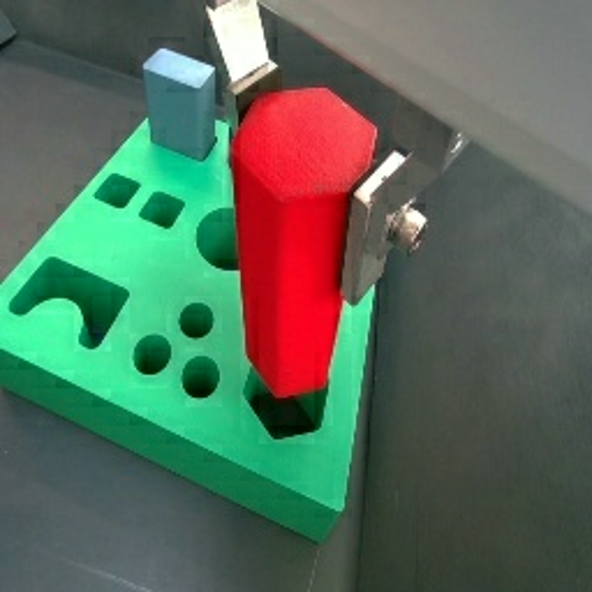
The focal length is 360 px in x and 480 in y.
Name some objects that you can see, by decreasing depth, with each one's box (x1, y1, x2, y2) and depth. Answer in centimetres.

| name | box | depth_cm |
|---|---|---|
| blue rectangular block | [143, 49, 215, 160] | 28.2 |
| green shape sorting board | [0, 123, 372, 541] | 22.4 |

